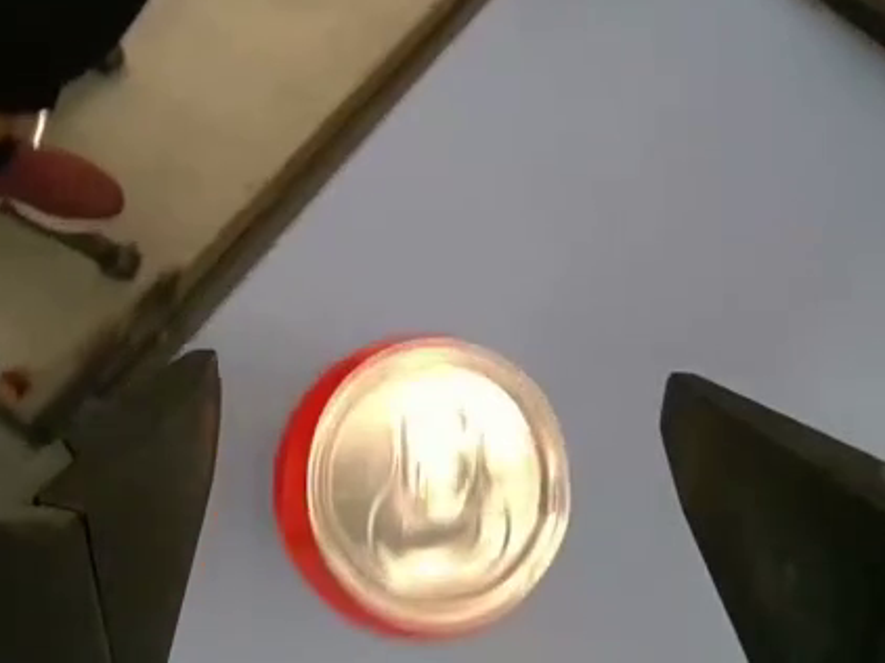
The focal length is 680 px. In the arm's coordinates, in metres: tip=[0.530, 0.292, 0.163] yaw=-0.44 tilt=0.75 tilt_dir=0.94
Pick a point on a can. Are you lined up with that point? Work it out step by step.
Can: at (428, 473)
Where the gripper would land, going straight down: (426, 434)
Offset right in the picture ~ 0.001 m
Offset up in the picture ~ -0.007 m
Picture right, in the arm's axes = (cos(yaw), sin(yaw)) = (cos(-0.44), sin(-0.44)) = (0.905, -0.426)
Picture up, in the arm's axes = (-sin(yaw), cos(yaw)) = (0.426, 0.905)
Move = offset right * picture right + offset up * picture up = 0.001 * (0.905, -0.426) + (-0.007) * (0.426, 0.905) = (-0.002, -0.007) m
Target = tip + move = (0.530, 0.292) + (-0.002, -0.007) = (0.528, 0.285) m
Length of the move = sqrt((-0.002)**2 + (-0.007)**2) = 0.007 m
Lined up (within 0.02 m)? 0.007 < 0.02, so yes
